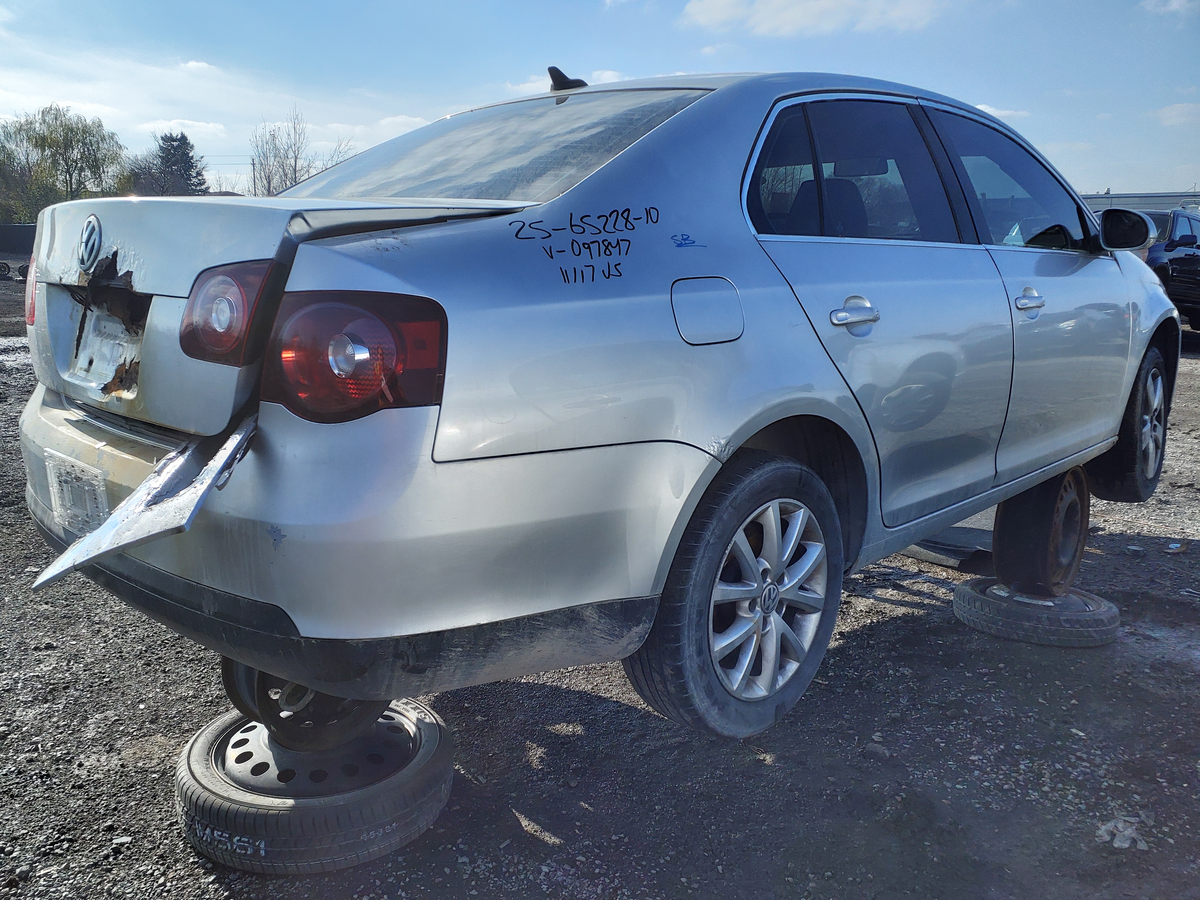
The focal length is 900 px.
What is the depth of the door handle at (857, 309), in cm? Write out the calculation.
Endpoints: (830, 315), (879, 312)
True size ≈ 10.5 cm
Apparent size = √((879 - 830)² + (315 - 312)²) = 49 px
Depth = focal length · true size / apparent size = 900 · 10.5 / 49 = 192.9 cm
